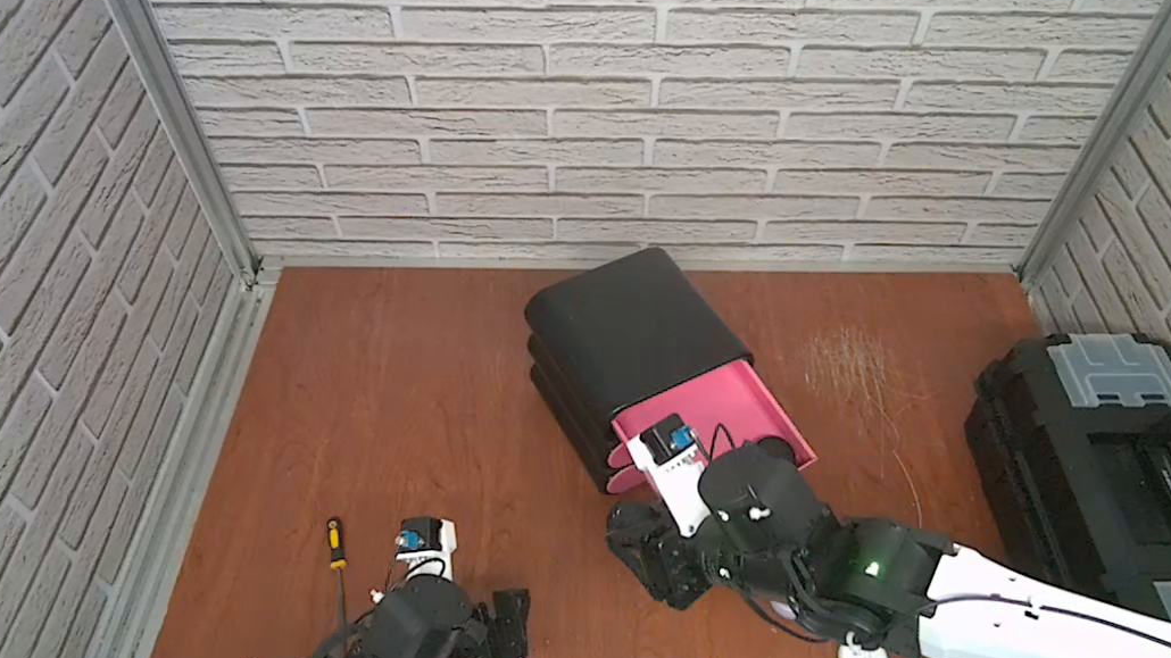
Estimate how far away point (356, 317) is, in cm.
117.0
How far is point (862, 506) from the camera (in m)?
0.987
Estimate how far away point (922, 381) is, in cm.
110.8
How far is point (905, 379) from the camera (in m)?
1.107
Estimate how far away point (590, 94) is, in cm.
104.8
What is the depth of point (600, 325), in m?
0.959
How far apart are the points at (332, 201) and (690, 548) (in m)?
0.788
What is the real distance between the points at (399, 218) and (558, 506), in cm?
50.5
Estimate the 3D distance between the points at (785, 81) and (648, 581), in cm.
66.8
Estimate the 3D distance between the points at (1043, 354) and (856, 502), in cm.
26.9
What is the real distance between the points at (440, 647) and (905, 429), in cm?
68.4
